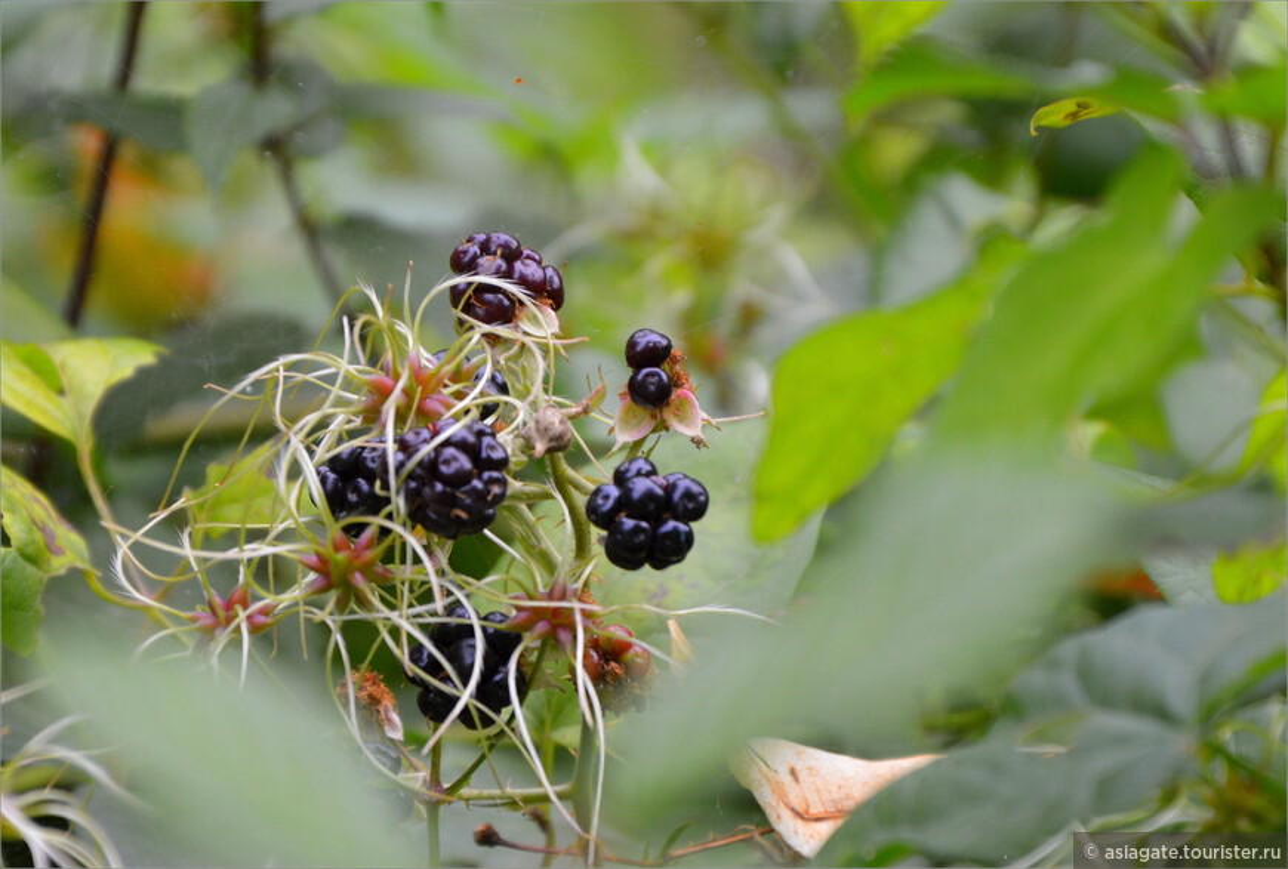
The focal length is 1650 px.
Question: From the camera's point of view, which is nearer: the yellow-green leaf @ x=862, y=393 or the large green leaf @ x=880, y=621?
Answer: The large green leaf.

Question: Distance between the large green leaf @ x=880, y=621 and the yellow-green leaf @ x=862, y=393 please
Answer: 4 centimetres.

